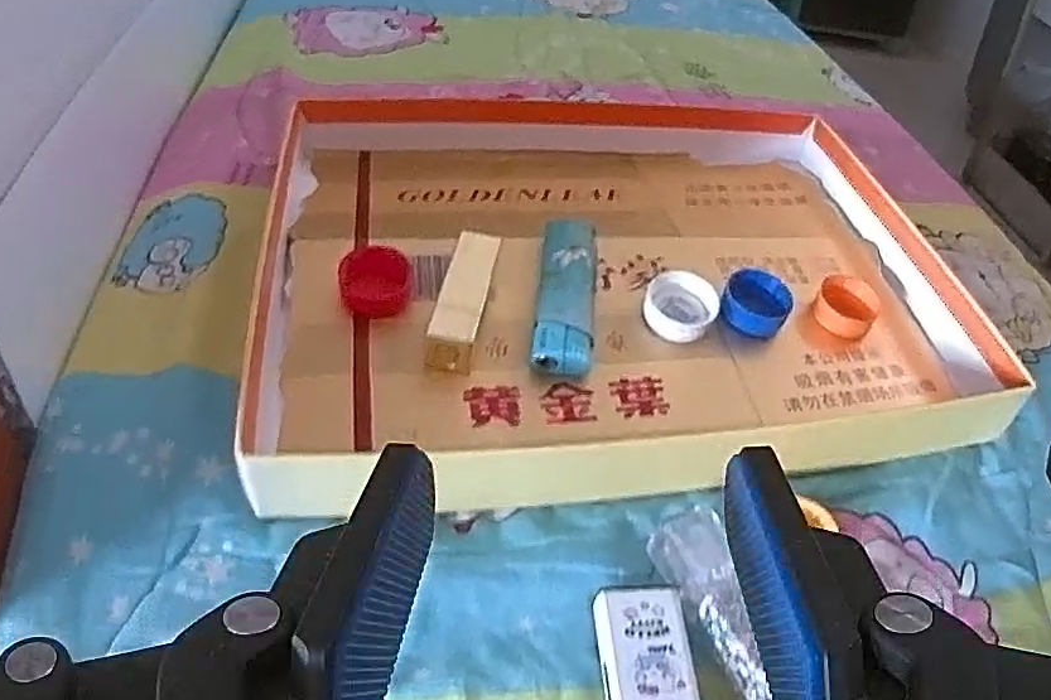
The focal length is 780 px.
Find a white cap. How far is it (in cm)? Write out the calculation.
Pixel: (683, 305)
Edge pixels: (642, 307), (719, 307)
Size in pixels = 719 − 642 = 77 px
Real size ≈ 3.3 cm
Distance from the camera = focal length × real size ÷ size in pixels = 780 × 3.3 ÷ 77 = 33.4 cm
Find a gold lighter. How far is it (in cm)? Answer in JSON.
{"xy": [463, 305], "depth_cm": 29.1}
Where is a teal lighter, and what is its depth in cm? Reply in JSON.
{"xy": [564, 297], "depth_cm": 31.3}
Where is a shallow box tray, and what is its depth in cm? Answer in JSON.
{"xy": [295, 406], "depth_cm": 26.4}
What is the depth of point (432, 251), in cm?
33.5
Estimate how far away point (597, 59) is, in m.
0.554
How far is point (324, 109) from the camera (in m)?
0.382
